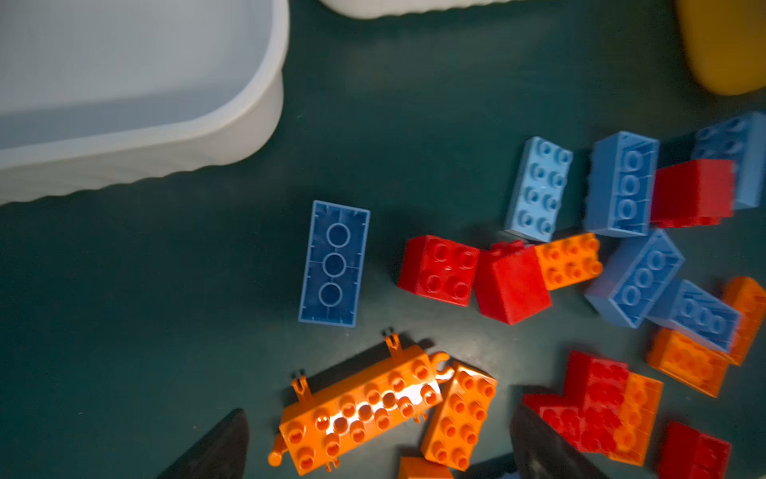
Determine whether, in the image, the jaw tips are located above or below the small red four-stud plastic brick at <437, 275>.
below
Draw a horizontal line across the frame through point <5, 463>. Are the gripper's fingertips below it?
no
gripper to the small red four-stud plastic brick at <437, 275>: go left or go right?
right
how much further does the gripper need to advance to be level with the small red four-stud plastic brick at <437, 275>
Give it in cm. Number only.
6.3
